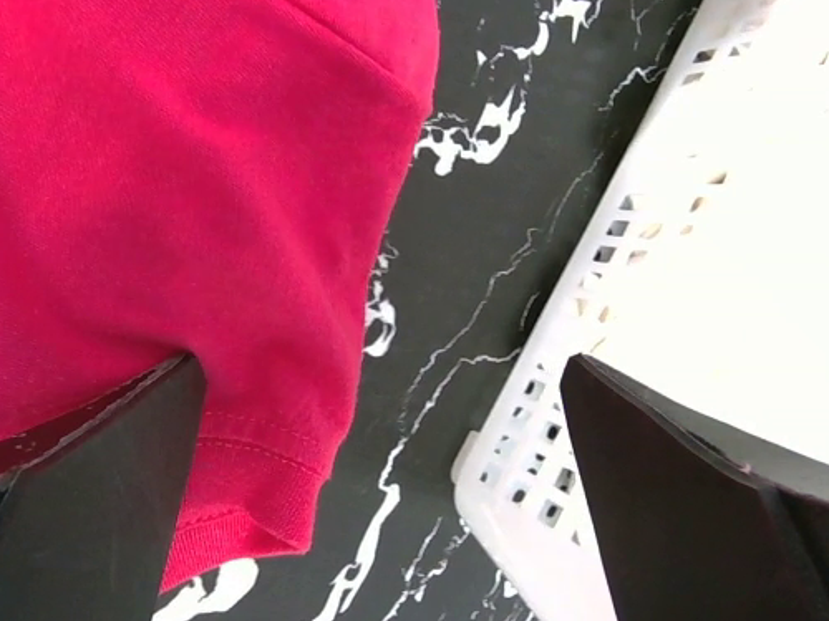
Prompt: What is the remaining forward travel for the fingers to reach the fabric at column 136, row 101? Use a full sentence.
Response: Counting only the direction the gripper points, the fabric at column 136, row 101 is ahead of the jaw tips by 0.022 m.

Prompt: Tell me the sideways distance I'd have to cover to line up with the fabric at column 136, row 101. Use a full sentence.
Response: The TCP must translate sideways to align with the fabric at column 136, row 101, by 0.043 m to the left.

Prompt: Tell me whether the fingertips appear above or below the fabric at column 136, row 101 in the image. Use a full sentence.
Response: The fingertips appear below the fabric at column 136, row 101 in the image.

